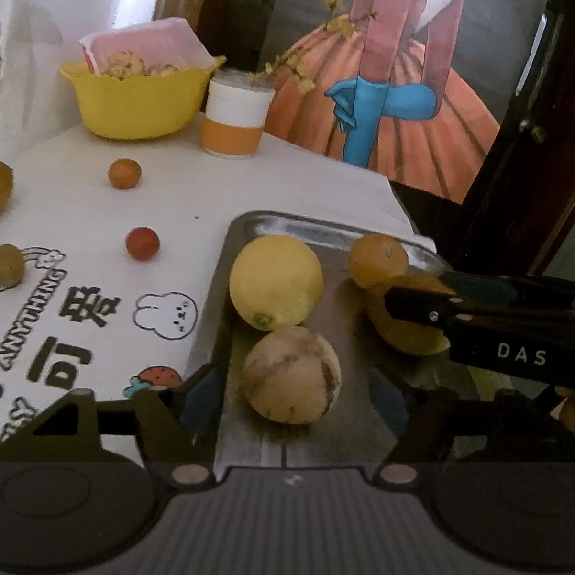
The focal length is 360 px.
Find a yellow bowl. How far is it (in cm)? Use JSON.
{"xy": [138, 107], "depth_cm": 33.7}
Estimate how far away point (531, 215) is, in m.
0.72
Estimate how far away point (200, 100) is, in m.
0.40
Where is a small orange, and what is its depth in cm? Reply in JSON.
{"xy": [125, 172], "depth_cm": 29.2}
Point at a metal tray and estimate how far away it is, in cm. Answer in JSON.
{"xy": [351, 435], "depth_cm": 17.3}
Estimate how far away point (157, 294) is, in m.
0.21
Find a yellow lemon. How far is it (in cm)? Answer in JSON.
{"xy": [276, 275], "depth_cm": 19.0}
